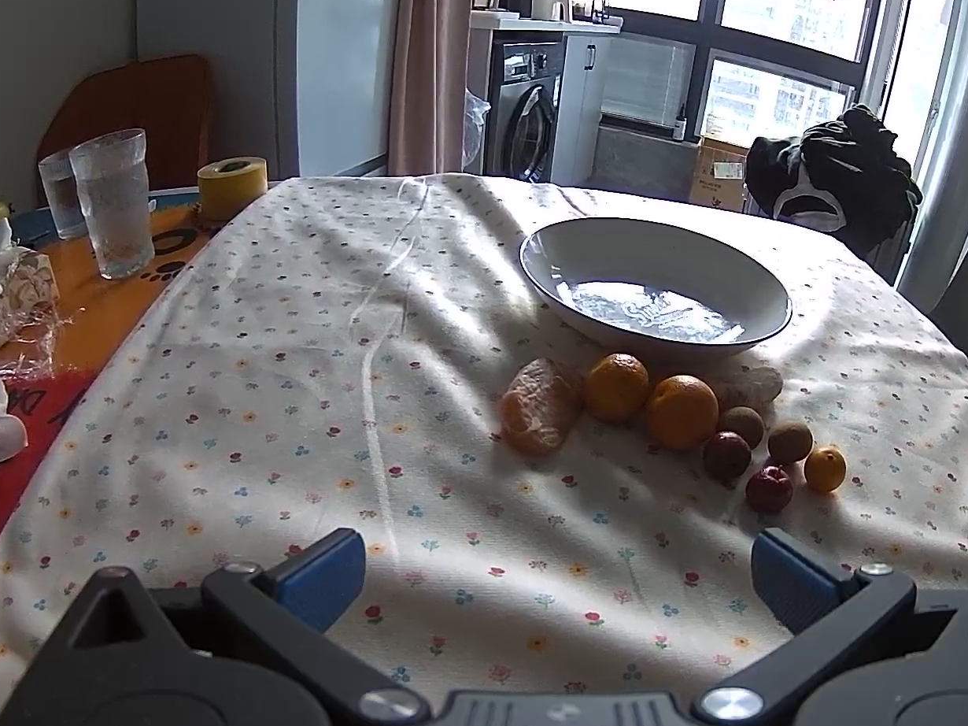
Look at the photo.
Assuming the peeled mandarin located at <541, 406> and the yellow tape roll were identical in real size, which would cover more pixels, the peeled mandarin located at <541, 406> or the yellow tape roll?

the peeled mandarin

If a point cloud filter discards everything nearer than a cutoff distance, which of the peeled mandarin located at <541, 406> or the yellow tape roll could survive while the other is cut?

the yellow tape roll

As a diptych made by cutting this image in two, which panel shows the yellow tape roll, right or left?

left

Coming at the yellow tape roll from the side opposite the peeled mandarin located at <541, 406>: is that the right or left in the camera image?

left

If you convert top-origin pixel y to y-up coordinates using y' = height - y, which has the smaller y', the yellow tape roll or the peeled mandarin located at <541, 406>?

the peeled mandarin

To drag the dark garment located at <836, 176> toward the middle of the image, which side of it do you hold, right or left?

left

